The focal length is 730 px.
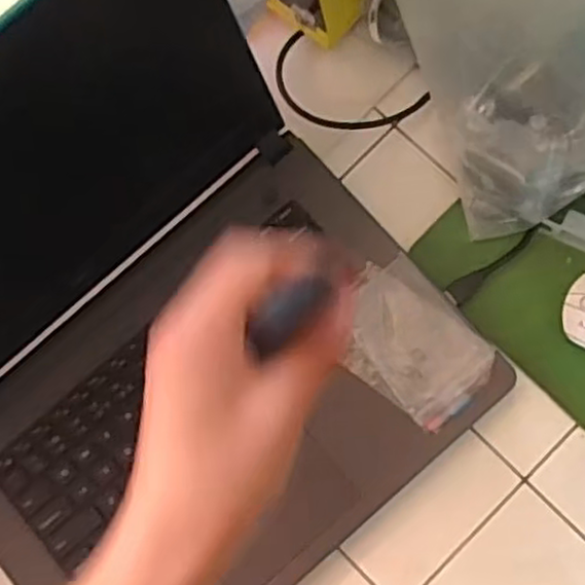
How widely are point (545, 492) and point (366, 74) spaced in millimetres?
323

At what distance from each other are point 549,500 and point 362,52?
1.129 ft

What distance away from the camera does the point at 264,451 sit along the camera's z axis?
0.814ft

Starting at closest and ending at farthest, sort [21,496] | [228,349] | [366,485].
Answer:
[228,349] < [366,485] < [21,496]

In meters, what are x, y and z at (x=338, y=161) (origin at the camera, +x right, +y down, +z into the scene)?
(0.034, -0.093, 0.524)

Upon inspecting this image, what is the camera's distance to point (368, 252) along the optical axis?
0.50 metres

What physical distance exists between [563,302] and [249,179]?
9.22 inches

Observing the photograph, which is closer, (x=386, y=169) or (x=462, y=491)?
(x=462, y=491)

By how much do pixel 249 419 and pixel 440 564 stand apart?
0.28 metres

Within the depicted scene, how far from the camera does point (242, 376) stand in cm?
25.1

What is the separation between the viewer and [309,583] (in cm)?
47.8

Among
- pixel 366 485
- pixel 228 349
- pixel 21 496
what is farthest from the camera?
pixel 21 496

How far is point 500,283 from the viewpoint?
1.599 feet

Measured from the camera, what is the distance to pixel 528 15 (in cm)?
42.5

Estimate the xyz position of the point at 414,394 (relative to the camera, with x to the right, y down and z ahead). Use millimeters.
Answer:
(81, 67, 473)

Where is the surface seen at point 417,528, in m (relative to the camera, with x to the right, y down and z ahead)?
(0.084, 0.159, 0.476)

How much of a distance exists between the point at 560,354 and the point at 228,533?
0.31 m

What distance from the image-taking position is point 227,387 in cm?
24.8

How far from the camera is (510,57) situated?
0.44 metres

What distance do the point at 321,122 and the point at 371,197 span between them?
6.7 cm

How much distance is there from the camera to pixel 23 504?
20.14 inches

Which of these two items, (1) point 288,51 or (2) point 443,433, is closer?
(2) point 443,433

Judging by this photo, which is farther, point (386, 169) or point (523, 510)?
point (386, 169)
